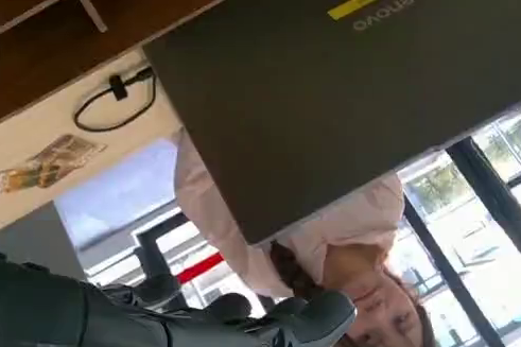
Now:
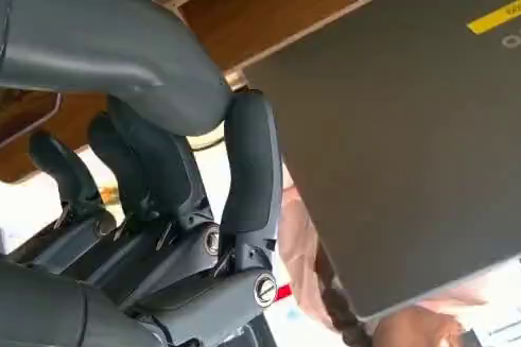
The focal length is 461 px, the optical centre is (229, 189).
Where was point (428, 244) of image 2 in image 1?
[300, 184]
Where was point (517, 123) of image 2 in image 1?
[363, 88]
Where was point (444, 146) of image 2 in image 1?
[311, 109]
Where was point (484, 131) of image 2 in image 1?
[340, 95]
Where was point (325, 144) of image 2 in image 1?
[219, 113]
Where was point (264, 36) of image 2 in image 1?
[159, 19]
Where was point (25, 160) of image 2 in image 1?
out of view
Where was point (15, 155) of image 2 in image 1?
out of view
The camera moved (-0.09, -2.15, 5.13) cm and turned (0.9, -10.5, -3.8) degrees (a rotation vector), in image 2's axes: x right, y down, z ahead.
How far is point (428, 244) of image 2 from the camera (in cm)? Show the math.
In image 1: (300, 184)
Lens distortion: small
Corrected for the turn = (300, 184) rotated by (-0.9, 10.5, 3.8) degrees = (390, 199)
Shift in y = 199 - 244 = -45 px
Pixels from centre = 199 - 189 = 10 px
Depth = (focal length × move down - pixels from centre × move ahead) / shift = (461 × (-2.15) - 10 × 5.13) / (-45) = (-991.15 - 51.3) / (-45) = -1042.45 / (-45) = 23.2 cm
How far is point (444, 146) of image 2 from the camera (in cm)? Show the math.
In image 1: (311, 109)
Lens distortion: small
Corrected for the turn = (311, 109) rotated by (-0.9, 10.5, 3.8) degrees = (407, 121)
Shift in x = 407 - 444 = -37 px
Pixels from centre = 407 - 229 = 178 px
Depth = (focal length × move right - pixels from centre × move ahead) / shift = (461 × (-0.09) - 178 × 5.13) / (-37) = (-41.49 - 913.14) / (-37) = -954.63 / (-37) = 25.8 cm
